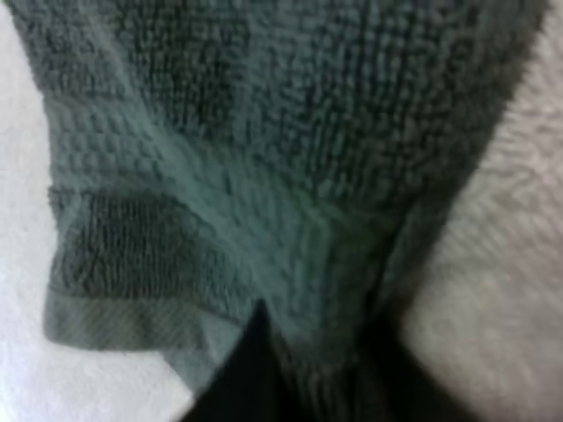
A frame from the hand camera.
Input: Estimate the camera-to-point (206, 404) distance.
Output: 72 millimeters
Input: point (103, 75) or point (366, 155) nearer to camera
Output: point (366, 155)
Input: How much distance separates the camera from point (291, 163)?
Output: 94 millimeters
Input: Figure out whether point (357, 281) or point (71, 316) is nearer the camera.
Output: point (357, 281)
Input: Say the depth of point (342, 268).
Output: 95 millimeters
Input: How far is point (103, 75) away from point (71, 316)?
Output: 71 millimeters
